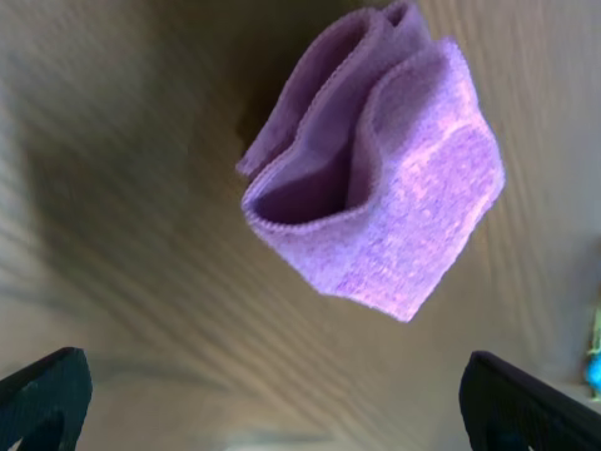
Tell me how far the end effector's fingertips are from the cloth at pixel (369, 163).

3.5in

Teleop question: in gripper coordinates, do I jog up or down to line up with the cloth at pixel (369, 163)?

up

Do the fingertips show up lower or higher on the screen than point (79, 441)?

higher

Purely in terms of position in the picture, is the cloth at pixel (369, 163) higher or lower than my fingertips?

higher

